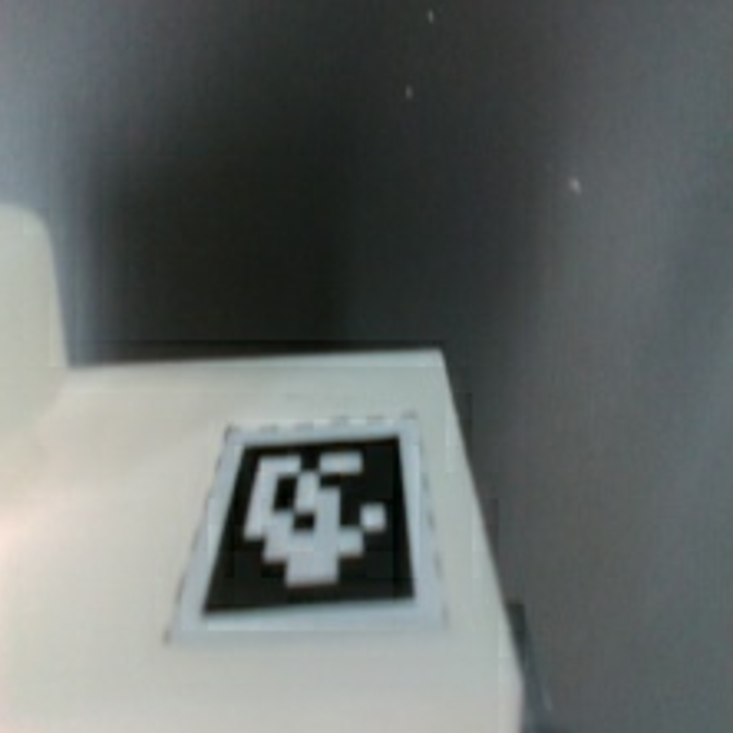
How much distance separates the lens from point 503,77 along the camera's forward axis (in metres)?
0.114

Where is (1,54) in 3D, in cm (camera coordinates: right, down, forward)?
(-7.6, -3.7, 10.9)

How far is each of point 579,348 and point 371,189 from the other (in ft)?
0.180

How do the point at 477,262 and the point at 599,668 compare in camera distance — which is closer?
the point at 477,262

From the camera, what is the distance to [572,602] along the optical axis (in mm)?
139

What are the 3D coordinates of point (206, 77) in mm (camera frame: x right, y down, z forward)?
(-34, -35, 112)

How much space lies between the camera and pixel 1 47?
0.109 meters

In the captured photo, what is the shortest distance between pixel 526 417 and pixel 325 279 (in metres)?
0.053

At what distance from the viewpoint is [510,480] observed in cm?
13.2

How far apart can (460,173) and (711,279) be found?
63 millimetres

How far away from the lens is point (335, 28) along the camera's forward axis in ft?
0.363

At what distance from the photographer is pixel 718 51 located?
11.4cm

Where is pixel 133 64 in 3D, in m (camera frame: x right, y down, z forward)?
(-0.049, -0.036, 0.111)

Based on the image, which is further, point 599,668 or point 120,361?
point 599,668

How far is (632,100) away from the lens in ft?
0.380

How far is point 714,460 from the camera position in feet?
0.434

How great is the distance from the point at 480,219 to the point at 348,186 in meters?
0.031

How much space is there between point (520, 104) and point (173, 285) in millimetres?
81

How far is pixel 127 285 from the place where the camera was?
0.119 m

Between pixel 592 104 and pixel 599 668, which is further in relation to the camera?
pixel 599 668
